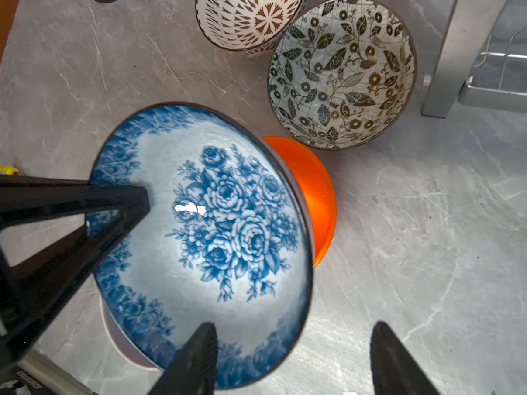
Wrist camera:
**Is the blue-and-white floral bowl @ <219, 224> rightward of where the gripper currently is? (yes/no)**
no

**Tell me the distance from the viewpoint to the blue-and-white floral bowl @ <219, 224>. A rough figure will do.**
roughly 17 centimeters

